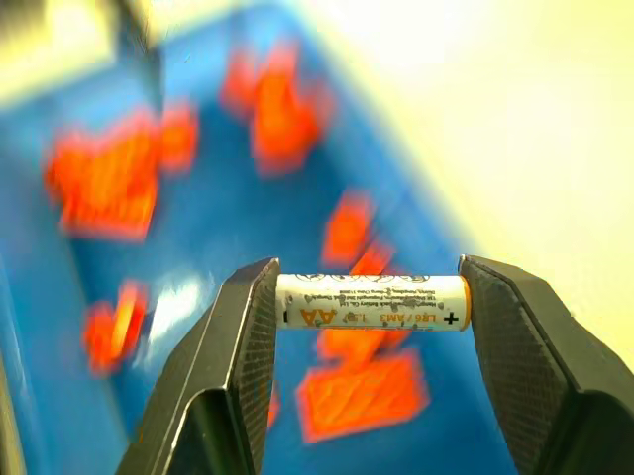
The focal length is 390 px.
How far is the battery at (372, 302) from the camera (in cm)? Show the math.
Actual size ≈ 1.3 cm
Edges: (372, 328), (373, 276)
Size in pixels = √((373 - 372)² + (328 - 276)²) = 52 px
Distance from the camera = focal length · actual size / size in pixels = 390 · 1.3 / 52 = 9.8 cm
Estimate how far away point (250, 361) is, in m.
0.067
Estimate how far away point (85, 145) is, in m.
0.256
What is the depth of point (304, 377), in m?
0.196
